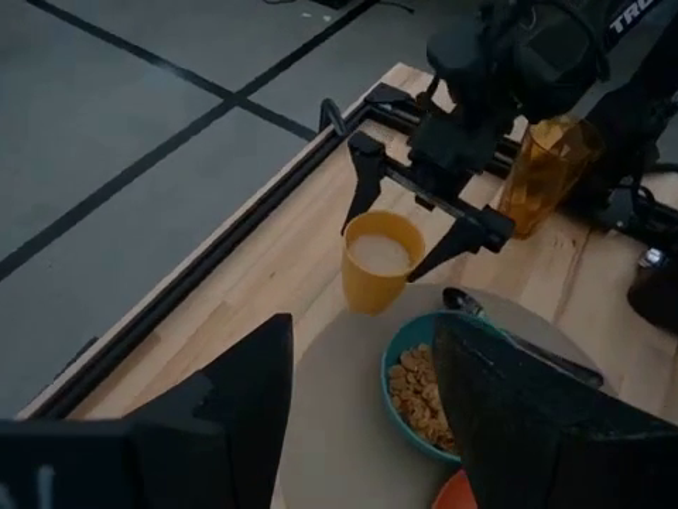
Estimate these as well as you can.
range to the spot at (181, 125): 2.002 meters.
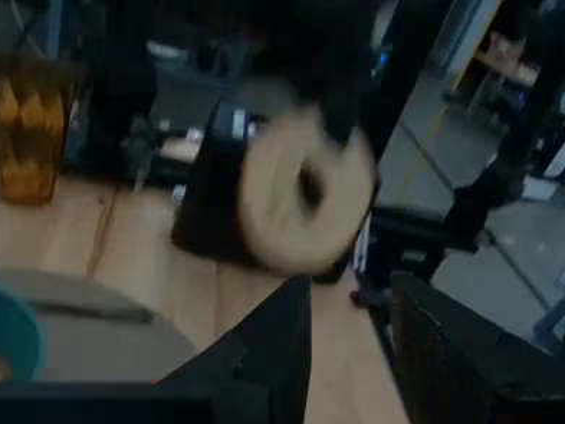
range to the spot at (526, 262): 2.853 meters.
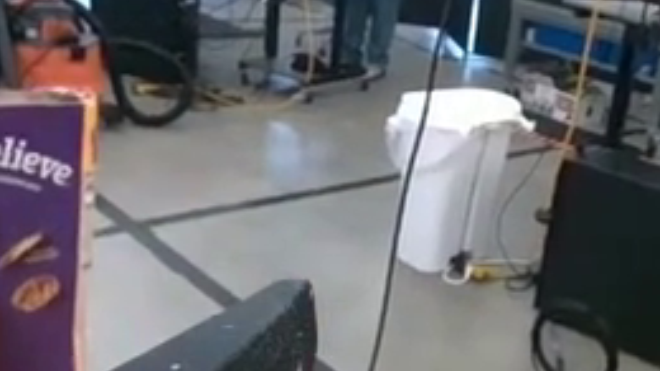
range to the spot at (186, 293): 2.814 meters.
